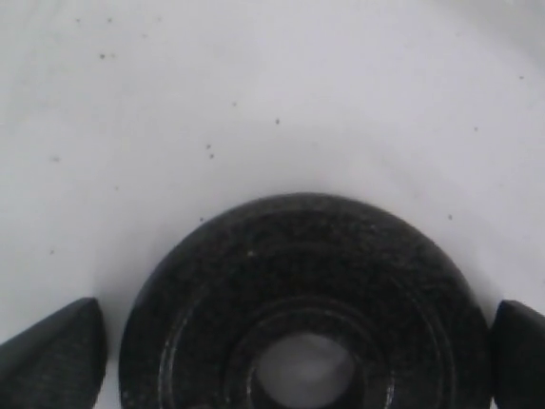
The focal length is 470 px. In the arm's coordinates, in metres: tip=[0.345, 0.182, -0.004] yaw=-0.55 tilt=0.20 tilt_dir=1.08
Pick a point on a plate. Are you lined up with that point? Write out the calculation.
Plate: at (304, 246)
Going straight down, the gripper lands at: (300, 332)
Error right in the picture ≈ 0.000 m
Error up in the picture ≈ 0.026 m
Picture right, in the arm's axes = (cos(yaw), sin(yaw)) = (cos(-0.55), sin(-0.55)) = (0.853, -0.523)
Picture up, in the arm's axes = (-sin(yaw), cos(yaw)) = (0.523, 0.853)
Move = error right × picture right + error up × picture up = 0.000 × (0.853, -0.523) + 0.026 × (0.523, 0.853) = (0.014, 0.022) m
New position = tip + move = (0.345, 0.182) + (0.014, 0.022) = (0.359, 0.204) m
Distance to move = √(0.014² + 0.022²) = 0.026 m
Lined up (within 0.02 m)? 0.026 ≥ 0.02, so no
